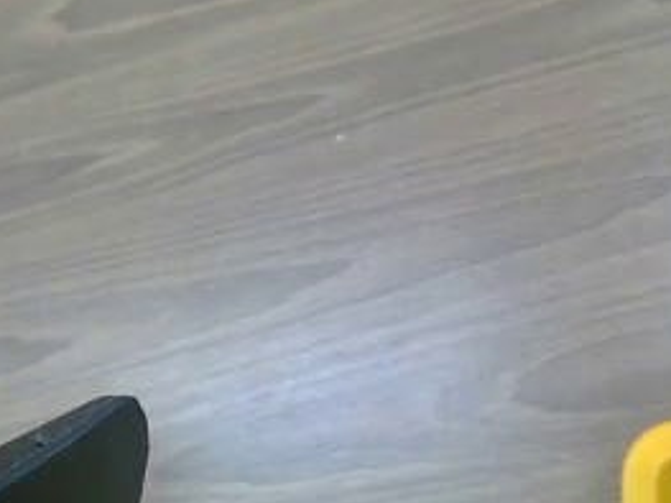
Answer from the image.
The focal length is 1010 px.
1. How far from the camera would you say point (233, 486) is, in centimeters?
approximately 42.6 cm
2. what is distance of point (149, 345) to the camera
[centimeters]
approximately 44.9 cm
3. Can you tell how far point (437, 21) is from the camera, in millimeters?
approximately 421 mm
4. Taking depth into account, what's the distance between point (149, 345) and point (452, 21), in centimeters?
approximately 19.0 cm
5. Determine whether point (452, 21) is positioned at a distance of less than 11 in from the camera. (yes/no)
no
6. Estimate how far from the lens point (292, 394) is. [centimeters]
approximately 42.2 cm
